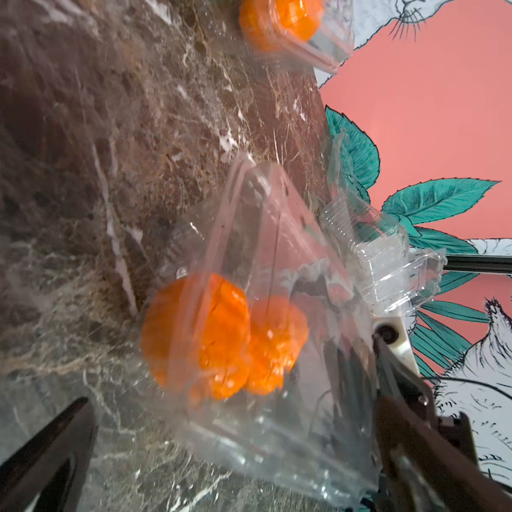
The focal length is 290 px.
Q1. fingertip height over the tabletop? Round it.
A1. ~8 cm

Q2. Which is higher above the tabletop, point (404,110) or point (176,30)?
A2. Point (404,110)

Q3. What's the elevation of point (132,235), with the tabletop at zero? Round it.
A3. ~0 cm

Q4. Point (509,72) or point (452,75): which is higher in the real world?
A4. Point (509,72)

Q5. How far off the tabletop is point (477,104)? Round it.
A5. ~20 cm

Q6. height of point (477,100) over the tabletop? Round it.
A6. ~20 cm

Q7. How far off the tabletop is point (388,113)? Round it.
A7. ~8 cm

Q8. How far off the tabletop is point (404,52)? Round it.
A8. ~11 cm

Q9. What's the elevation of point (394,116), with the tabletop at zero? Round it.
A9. ~9 cm

